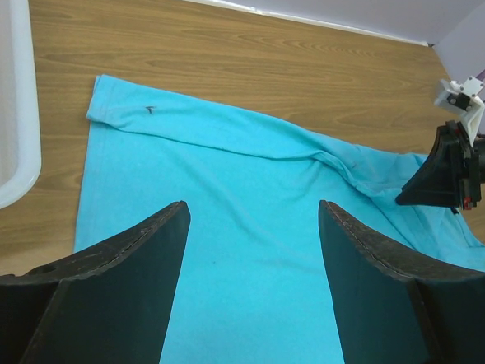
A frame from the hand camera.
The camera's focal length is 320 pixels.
(1) What's the forward offset of the blue cloth near (253,175) from the fingertips along the tool axis?
(A) 19.1 cm
(B) 11.9 cm
Solution: A
(2) Lateral shift needed to align the end effector with the blue cloth near (253,175) (centimetres)?
Solution: left by 1.1 cm
